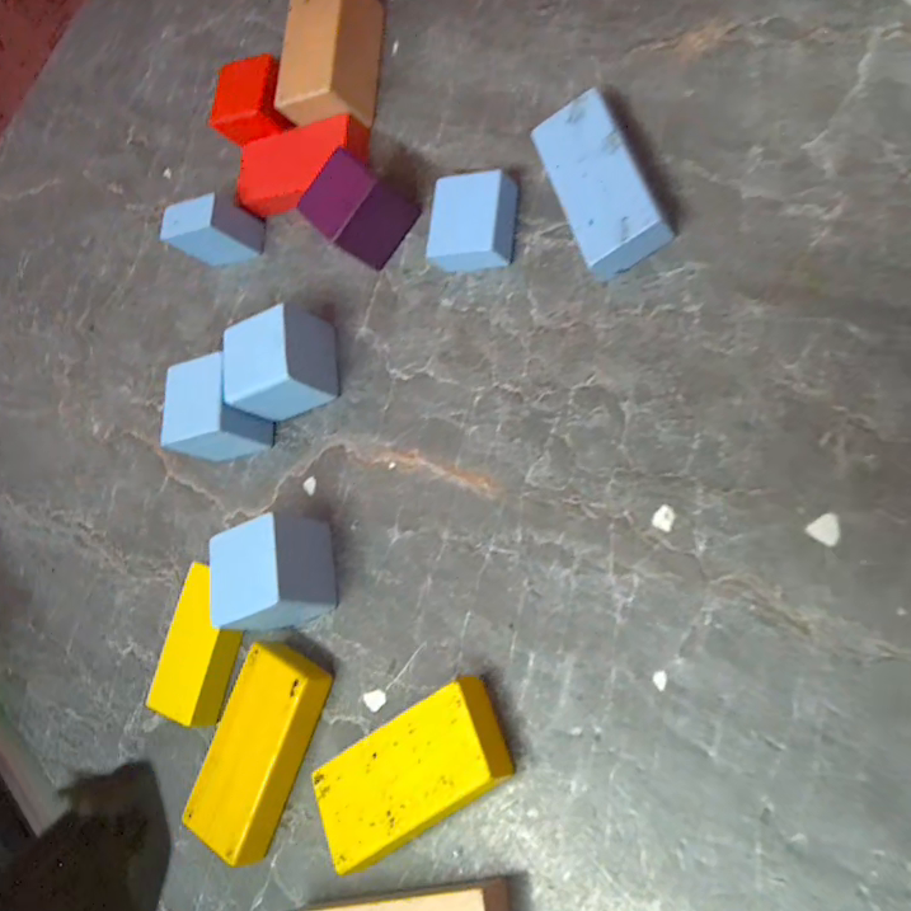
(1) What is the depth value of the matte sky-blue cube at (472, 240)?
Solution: The matte sky-blue cube at (472, 240) appears at a camera distance of 31.1cm.
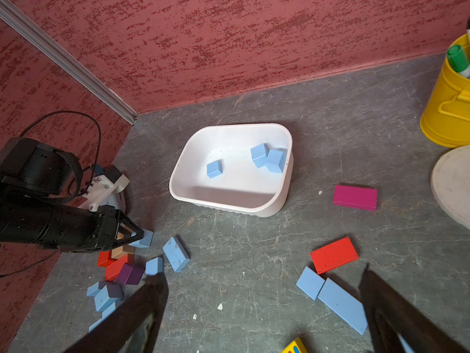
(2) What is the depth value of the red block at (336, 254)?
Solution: The red block at (336, 254) appears at a camera distance of 28.1cm.
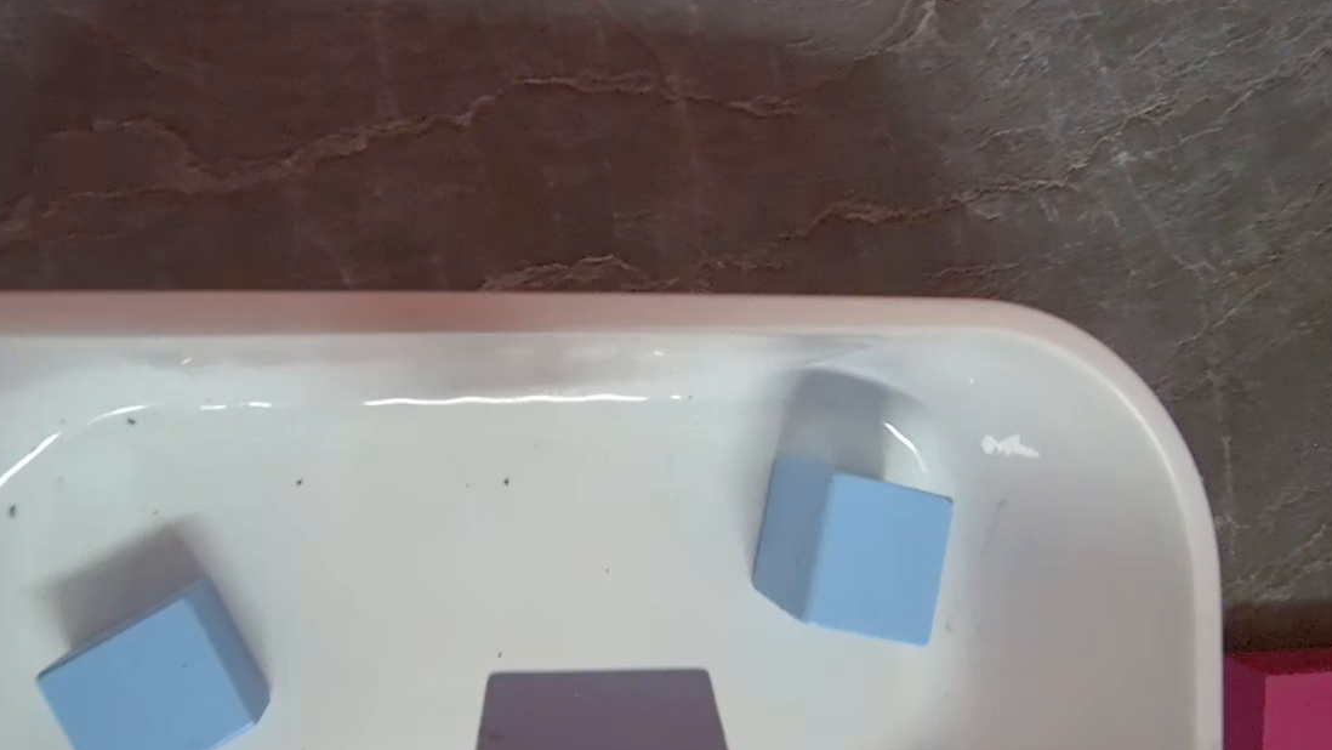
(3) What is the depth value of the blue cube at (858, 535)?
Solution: The blue cube at (858, 535) appears at a camera distance of 16.7cm.
